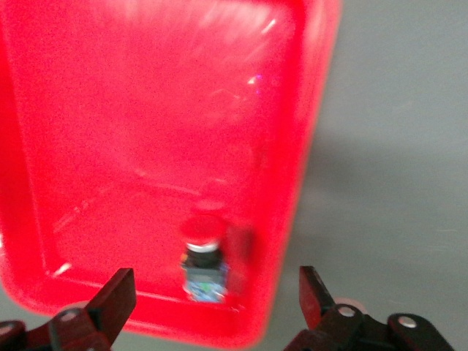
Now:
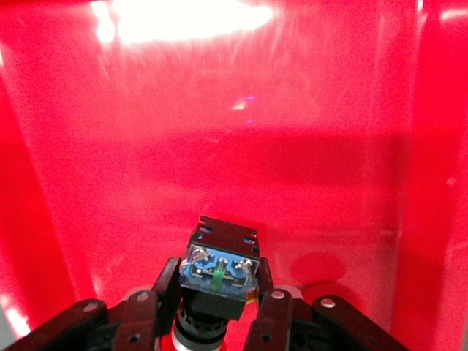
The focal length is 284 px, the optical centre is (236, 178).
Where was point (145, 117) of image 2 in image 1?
[99, 65]
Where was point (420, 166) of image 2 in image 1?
[279, 142]
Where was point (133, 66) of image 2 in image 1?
[95, 26]
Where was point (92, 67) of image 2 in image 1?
[66, 19]
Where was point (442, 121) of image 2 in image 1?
[291, 113]
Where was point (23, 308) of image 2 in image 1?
out of view
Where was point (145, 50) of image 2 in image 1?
[105, 16]
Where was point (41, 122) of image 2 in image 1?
[21, 50]
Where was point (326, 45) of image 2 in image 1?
[229, 44]
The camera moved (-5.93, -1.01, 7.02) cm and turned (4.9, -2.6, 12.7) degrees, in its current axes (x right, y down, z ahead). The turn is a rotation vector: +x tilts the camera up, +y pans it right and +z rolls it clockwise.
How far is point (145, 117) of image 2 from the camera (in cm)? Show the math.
Same point in image 1: (99, 65)
Lens distortion: small
Without the rotation = (99, 65) rotated by (-4.9, 2.6, -12.7) degrees = (100, 124)
Parallax in x = 100 - 145 = -45 px
Pixels from centre = 100 - 236 = -136 px
Depth = (focal length · move right - pixels from centre · move ahead) / parallax = (284 · (-5.93) - (-136) · 7.02) / (-45) = (-1684.12 - (-954.72)) / (-45) = -729.4 / (-45) = 16.2 cm
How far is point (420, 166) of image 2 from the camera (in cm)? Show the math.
Same point in image 1: (279, 142)
Lens distortion: small
Without the rotation = (279, 142) rotated by (-4.9, 2.6, -12.7) degrees = (285, 156)
Parallax in x = 285 - 420 = -135 px
Pixels from centre = 285 - 236 = 49 px
Depth = (focal length · move right - pixels from centre · move ahead) / parallax = (284 · (-5.93) - 49 · 7.02) / (-135) = (-1684.12 - 343.98) / (-135) = -2028.1 / (-135) = 15.0 cm
